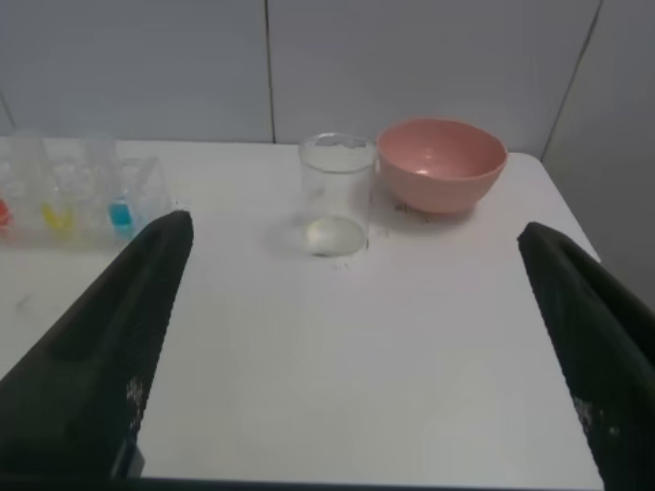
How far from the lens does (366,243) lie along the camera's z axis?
0.49 meters

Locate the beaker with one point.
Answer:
[336,191]

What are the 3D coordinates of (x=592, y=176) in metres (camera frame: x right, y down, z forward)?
(0.397, -0.103, 0.667)

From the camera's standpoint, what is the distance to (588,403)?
9.0cm

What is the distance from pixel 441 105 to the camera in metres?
0.62

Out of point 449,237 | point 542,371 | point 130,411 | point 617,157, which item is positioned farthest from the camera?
point 617,157

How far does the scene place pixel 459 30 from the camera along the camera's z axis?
552 mm

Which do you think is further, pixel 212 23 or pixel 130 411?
pixel 212 23

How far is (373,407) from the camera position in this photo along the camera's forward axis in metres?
0.34

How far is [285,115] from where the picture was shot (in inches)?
25.09

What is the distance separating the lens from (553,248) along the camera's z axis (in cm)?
10.6

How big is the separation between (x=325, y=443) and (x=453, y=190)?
11.28 inches

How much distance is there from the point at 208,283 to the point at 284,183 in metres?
0.19

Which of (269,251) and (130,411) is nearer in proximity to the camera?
(130,411)

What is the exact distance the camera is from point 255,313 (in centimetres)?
41.5

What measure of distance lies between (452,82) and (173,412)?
1.698ft

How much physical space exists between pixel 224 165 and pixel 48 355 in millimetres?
562

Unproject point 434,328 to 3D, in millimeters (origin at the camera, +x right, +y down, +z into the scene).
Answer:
(98, 75, 406)

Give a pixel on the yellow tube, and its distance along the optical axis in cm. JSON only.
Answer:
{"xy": [55, 205], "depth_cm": 46.4}
